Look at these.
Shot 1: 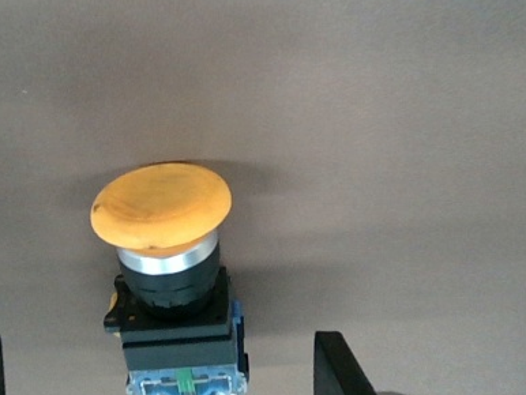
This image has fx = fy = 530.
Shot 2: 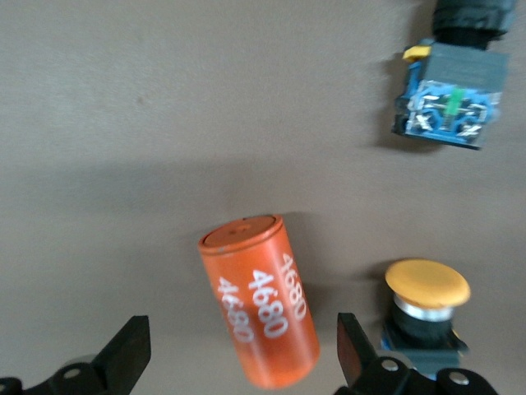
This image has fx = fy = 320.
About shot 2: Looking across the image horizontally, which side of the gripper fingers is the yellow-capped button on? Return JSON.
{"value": "right"}
